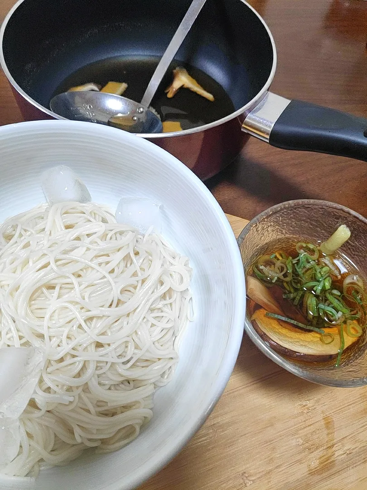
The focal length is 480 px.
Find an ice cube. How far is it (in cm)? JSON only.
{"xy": [63, 185], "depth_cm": 30.6}
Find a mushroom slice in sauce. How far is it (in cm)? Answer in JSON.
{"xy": [185, 84], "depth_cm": 39.7}
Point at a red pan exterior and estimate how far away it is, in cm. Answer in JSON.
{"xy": [182, 147], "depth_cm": 30.0}
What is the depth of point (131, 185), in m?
0.31
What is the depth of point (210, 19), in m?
0.41
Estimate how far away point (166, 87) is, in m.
0.40
